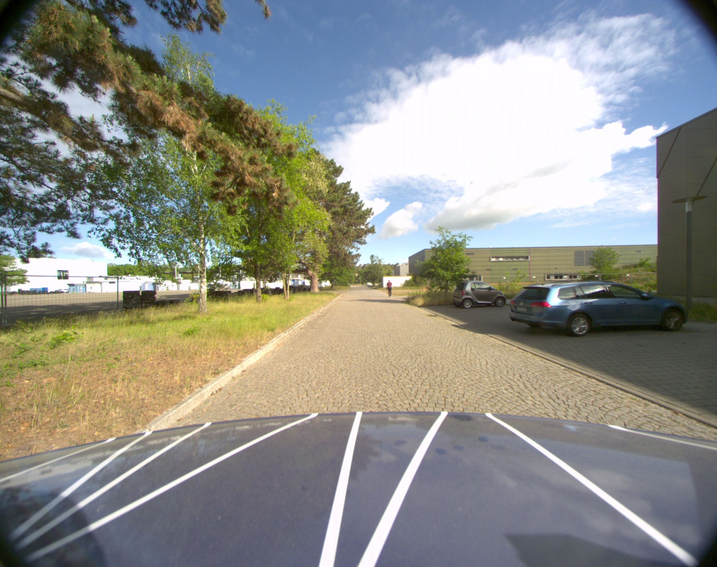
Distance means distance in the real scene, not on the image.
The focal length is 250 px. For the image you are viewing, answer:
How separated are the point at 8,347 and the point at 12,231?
3681 millimetres

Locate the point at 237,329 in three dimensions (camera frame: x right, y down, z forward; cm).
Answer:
(-342, 121, 705)

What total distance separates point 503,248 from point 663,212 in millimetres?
58111

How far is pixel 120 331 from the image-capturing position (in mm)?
7003

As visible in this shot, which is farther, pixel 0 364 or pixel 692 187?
pixel 692 187

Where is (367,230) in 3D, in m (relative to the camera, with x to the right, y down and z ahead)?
(0.90, -6.64, 29.93)

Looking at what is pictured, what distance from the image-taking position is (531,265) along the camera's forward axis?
69.4m

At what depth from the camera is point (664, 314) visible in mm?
6807

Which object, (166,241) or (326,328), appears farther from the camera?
(166,241)

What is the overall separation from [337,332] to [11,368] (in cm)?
675

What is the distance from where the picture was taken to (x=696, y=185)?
13.9 metres

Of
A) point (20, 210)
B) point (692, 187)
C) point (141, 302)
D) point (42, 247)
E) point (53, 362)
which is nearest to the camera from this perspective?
point (53, 362)

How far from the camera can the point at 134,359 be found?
4640 millimetres

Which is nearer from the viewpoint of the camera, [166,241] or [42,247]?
[42,247]

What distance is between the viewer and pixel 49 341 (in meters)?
5.30

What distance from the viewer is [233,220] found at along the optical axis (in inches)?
236

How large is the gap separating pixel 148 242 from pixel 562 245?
88.0 meters

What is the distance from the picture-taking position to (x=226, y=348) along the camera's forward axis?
556cm

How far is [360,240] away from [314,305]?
19.6 metres

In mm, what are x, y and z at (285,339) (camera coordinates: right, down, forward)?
(-2261, 1591, 7612)

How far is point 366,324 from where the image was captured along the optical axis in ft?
32.9

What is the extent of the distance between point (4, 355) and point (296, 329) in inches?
242

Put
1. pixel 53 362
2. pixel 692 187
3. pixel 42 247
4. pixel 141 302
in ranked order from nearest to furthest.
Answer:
pixel 53 362 → pixel 42 247 → pixel 141 302 → pixel 692 187
